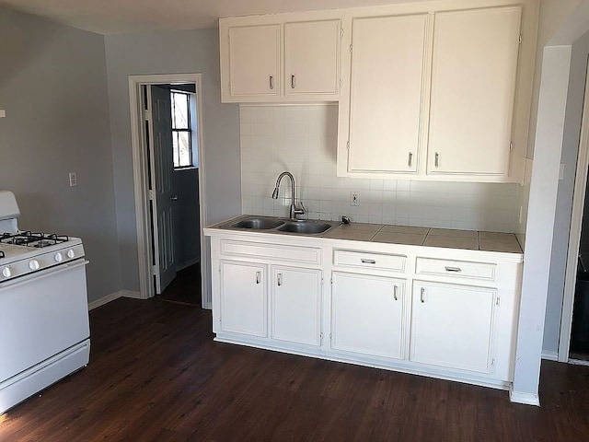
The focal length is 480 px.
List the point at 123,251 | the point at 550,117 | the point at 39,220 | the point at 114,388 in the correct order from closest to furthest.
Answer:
the point at 550,117 < the point at 114,388 < the point at 39,220 < the point at 123,251

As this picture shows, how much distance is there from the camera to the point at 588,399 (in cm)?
290

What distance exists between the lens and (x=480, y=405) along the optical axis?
111 inches

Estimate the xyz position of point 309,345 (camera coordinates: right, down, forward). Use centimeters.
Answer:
(11, 87, 338)

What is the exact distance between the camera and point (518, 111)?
9.55 feet

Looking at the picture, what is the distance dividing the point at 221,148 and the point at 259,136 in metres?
0.36

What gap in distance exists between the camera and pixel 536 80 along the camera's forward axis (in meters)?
2.73

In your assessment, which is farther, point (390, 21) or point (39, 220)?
point (39, 220)

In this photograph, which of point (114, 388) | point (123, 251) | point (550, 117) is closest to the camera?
point (550, 117)

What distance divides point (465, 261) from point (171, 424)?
193 cm

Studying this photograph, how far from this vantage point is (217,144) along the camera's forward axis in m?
4.05

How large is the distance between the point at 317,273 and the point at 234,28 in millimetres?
1837

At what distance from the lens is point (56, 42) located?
3.76 meters

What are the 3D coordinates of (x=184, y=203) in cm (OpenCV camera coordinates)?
(-124, -20, 543)

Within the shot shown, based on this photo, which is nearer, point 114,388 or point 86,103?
point 114,388

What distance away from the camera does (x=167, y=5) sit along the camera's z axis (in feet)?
10.5

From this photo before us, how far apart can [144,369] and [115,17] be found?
8.36 feet

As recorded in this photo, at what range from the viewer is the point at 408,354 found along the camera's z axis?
3.12 m

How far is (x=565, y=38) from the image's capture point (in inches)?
91.0

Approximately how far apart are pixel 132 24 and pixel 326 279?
251 centimetres

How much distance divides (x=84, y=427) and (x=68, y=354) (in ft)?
2.02

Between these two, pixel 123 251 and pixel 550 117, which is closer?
pixel 550 117

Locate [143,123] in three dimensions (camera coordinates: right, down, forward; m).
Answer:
(-1.36, -0.87, 4.32)
